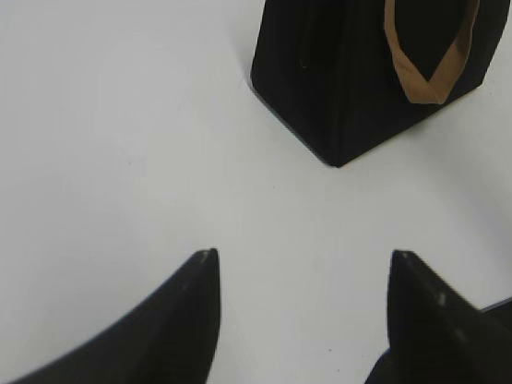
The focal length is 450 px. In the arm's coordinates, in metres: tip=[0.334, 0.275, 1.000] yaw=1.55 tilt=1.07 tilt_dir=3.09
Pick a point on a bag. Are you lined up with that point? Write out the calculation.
Bag: at (369, 57)
Going straight down, the gripper lands: below the picture
Offset right in the picture ≈ 0.065 m
Offset up in the picture ≈ 0.273 m
Picture right, in the arm's axes = (cos(yaw), sin(yaw)) = (cos(1.55), sin(1.55)) = (0.021, 1.000)
Picture up, in the arm's axes = (-sin(yaw), cos(yaw)) = (-1.000, 0.021)
Move = offset right · picture right + offset up · picture up = 0.065 · (0.021, 1.000) + 0.273 · (-1.000, 0.021) = (-0.272, 0.071) m
New position = tip + move = (0.334, 0.275) + (-0.272, 0.071) = (0.062, 0.346) m
Length of the move = √((-0.272)² + 0.071²) = 0.281 m
Lined up (within 0.02 m)? 0.281 ≥ 0.02, so no
